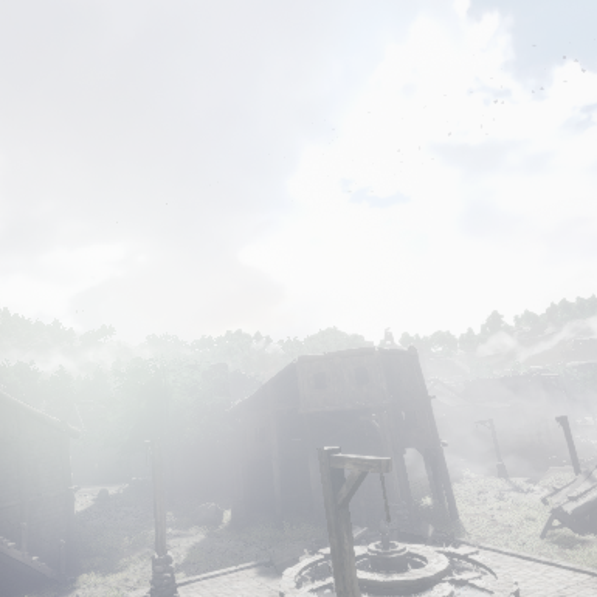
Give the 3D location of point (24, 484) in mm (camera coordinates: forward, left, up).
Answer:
(23169, 13560, -9196)

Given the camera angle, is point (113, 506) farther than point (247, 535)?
Yes

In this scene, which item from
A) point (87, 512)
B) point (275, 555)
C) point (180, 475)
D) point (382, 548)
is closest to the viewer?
point (382, 548)

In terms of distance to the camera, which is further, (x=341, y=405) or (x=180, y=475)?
(x=180, y=475)

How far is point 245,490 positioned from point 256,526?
107 inches

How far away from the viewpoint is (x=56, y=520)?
24359 millimetres

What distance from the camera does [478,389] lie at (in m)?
74.9

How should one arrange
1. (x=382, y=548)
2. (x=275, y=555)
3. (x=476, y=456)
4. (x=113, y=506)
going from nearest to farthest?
(x=382, y=548), (x=275, y=555), (x=113, y=506), (x=476, y=456)

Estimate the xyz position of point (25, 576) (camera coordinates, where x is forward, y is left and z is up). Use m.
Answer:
(22.38, 12.90, -13.06)

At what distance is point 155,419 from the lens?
123 ft

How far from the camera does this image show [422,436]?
3030cm

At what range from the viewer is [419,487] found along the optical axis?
41.1m

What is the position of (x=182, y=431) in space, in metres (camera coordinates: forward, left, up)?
(37.89, 9.21, -10.32)

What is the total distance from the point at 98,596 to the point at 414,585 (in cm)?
1430

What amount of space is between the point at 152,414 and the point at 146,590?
21955 mm

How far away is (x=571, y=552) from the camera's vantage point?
75.3 feet

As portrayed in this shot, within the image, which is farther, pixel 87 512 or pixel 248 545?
pixel 87 512

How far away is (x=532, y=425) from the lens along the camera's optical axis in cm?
6829

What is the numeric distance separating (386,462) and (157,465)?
11262 millimetres

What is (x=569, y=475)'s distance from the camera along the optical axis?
42.5 metres

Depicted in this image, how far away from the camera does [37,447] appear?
2434 centimetres

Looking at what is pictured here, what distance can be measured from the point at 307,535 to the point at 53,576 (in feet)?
41.8

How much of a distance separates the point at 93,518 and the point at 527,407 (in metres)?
61.5
